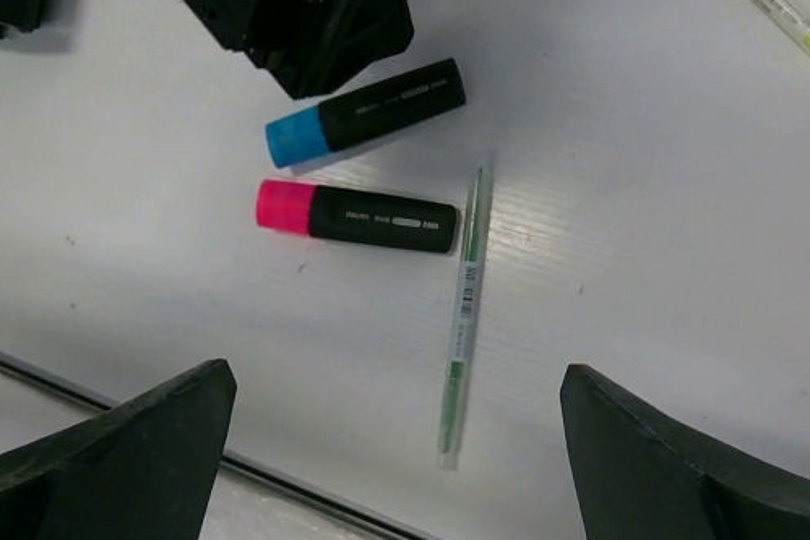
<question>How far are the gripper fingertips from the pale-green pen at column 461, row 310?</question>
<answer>approx. 6.3 inches</answer>
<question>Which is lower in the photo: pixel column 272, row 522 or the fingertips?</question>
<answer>pixel column 272, row 522</answer>
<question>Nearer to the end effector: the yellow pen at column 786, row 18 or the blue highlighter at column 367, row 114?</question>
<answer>the blue highlighter</answer>
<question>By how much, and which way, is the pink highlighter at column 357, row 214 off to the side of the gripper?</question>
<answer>1.0 inches to the left</answer>
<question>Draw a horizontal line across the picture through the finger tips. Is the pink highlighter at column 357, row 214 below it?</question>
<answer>no</answer>
